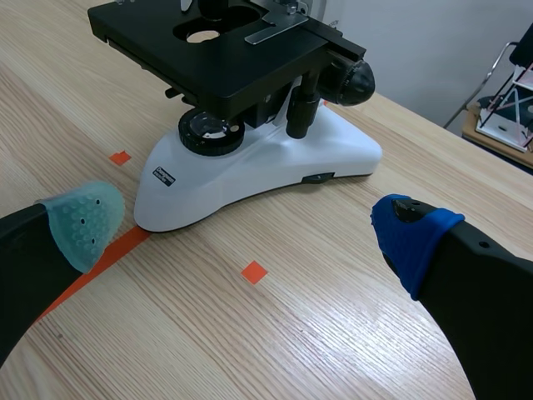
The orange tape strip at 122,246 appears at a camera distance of 323 millimetres.
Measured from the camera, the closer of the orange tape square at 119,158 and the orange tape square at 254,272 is the orange tape square at 254,272.
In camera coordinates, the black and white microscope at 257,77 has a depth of 209 millimetres.
